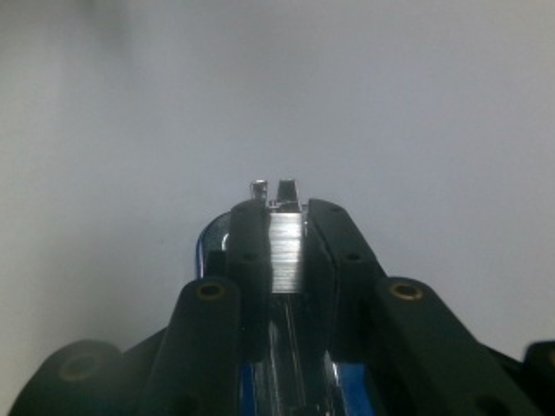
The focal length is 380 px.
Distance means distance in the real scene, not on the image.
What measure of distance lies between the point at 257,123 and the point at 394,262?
9.2 cm

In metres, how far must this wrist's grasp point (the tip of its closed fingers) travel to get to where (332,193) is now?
0.062

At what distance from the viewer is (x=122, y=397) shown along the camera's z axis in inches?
2.01

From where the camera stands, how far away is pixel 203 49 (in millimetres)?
214

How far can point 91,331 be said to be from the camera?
0.132 meters

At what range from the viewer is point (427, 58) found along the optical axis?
0.220 m

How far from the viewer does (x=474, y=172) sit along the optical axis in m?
0.180

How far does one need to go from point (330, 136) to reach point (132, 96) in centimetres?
10.4

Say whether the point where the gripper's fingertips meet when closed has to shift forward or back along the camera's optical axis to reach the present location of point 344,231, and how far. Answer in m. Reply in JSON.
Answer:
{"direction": "back", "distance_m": 0.028}

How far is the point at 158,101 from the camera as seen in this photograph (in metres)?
0.192

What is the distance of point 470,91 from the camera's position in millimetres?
207

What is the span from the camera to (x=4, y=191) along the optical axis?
0.159 m

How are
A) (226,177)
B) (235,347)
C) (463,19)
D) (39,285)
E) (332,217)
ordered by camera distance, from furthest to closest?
(463,19), (226,177), (39,285), (332,217), (235,347)

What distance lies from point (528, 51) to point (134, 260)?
244mm

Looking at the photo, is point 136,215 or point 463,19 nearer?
point 136,215

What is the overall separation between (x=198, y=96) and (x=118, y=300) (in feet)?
0.364

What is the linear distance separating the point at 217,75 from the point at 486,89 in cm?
14.5

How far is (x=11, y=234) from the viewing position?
14.9 centimetres

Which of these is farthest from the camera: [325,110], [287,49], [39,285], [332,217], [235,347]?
[287,49]

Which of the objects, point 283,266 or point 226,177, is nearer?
point 283,266

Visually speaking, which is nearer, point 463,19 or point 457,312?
point 457,312

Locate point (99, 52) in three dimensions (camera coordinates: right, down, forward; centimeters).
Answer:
(-10.2, -8.9, 20.8)

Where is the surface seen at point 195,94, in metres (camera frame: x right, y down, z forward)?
(-0.044, -0.060, 0.195)

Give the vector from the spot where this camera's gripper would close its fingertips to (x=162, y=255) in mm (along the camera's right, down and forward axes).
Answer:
(-47, 13, 36)

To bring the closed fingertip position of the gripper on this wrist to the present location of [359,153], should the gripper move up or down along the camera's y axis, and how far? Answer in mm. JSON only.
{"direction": "up", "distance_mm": 32}

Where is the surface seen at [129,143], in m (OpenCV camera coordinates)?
(-0.072, -0.031, 0.177)
